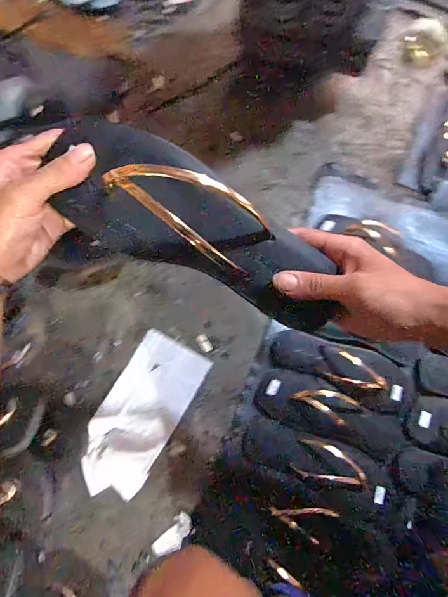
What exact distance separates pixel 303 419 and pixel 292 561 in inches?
7.83

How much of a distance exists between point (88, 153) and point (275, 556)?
58.0 cm

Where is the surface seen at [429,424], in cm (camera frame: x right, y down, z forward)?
(33.8, 20.7, 58.4)

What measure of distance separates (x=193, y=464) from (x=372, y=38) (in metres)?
0.823

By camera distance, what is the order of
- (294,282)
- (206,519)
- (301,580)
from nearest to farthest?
1. (294,282)
2. (301,580)
3. (206,519)

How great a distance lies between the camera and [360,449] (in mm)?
573

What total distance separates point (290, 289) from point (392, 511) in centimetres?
47.8

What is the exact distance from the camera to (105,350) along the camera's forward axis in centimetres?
60.7

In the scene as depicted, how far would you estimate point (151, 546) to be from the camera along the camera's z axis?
1.745 feet

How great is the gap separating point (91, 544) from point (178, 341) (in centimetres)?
32.0

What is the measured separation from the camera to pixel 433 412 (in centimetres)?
58.6

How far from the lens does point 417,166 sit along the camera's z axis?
74.0 centimetres

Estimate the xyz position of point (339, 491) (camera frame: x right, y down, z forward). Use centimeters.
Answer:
(17.9, 29.9, 54.9)

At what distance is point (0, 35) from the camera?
2.510ft

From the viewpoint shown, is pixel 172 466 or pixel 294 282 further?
pixel 172 466

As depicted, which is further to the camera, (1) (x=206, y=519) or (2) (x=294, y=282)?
(1) (x=206, y=519)

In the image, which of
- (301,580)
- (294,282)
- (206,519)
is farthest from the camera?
(206,519)

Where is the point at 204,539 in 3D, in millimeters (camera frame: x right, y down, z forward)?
(-31, 368, 542)

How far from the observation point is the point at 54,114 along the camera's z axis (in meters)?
0.675

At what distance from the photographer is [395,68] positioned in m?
0.832

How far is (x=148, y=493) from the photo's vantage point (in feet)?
1.827

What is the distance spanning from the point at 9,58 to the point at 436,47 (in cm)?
94.8
